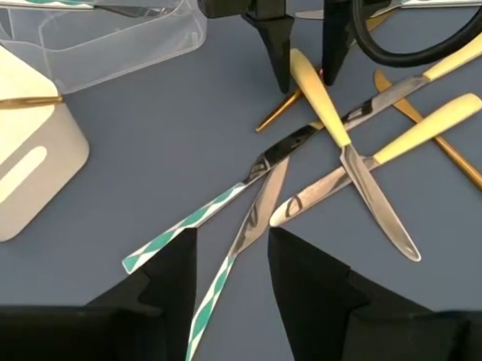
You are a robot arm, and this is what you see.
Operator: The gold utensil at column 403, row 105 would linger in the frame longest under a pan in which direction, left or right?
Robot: Right.
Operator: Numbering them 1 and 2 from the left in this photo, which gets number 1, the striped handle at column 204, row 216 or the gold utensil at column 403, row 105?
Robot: The striped handle.
